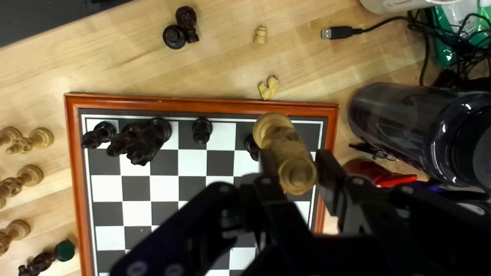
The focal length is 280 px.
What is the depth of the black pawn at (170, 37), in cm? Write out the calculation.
Physical size ≈ 2.8 cm
Opposite edges: (163, 40), (184, 34)
Apparent size = √((184 - 163)² + (40 - 34)²) = 22 px
Distance = focal length × physical size / apparent size = 280 × 2.8 / 22 = 35.6 cm
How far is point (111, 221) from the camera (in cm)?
40.6
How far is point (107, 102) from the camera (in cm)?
37.5
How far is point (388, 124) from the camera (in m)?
0.332
